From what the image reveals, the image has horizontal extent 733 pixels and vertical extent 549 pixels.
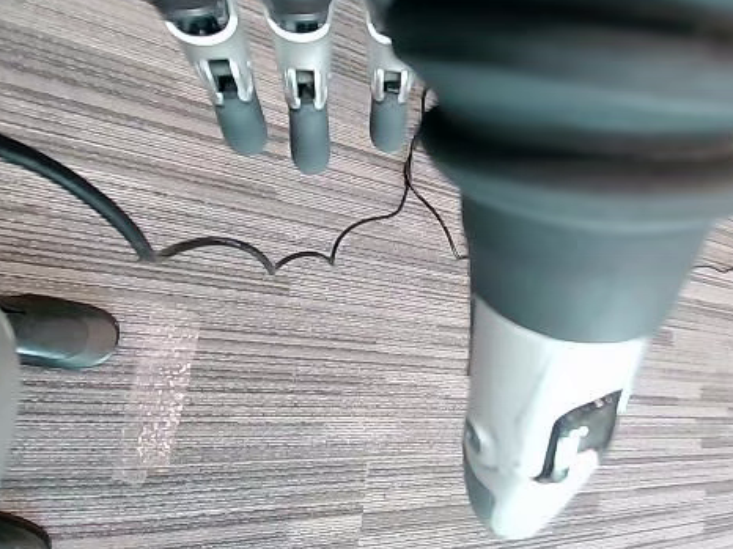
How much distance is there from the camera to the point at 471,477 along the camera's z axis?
10.9 cm

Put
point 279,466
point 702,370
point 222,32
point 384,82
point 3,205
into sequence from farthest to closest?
point 702,370
point 279,466
point 3,205
point 384,82
point 222,32

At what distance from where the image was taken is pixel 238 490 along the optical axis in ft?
2.009

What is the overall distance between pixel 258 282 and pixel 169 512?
11.10 inches

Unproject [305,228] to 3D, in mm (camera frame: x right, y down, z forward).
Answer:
(-82, -64, 655)

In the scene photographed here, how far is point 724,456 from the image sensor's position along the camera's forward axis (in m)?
1.034

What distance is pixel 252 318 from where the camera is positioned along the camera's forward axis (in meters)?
0.624

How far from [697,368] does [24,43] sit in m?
1.267

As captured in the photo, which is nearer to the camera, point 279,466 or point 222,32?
point 222,32

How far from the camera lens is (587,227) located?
5.4cm

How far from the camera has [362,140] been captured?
694mm

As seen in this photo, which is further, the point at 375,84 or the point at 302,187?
the point at 302,187

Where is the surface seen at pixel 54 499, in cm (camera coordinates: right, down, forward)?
(-32.8, 23.5, 53.2)

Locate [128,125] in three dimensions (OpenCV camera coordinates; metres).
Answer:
(-0.275, -0.174, 0.561)

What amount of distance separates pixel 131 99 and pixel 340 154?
0.265m

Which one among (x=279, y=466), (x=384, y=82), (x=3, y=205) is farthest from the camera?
(x=279, y=466)

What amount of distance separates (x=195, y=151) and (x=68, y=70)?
15.2 cm

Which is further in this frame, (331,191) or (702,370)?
(702,370)

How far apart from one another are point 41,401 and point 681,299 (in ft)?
3.680

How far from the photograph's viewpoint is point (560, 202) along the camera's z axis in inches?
2.12

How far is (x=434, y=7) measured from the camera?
5.5 centimetres

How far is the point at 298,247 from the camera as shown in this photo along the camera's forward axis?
64.9 cm

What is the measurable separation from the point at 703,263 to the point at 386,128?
3.718ft
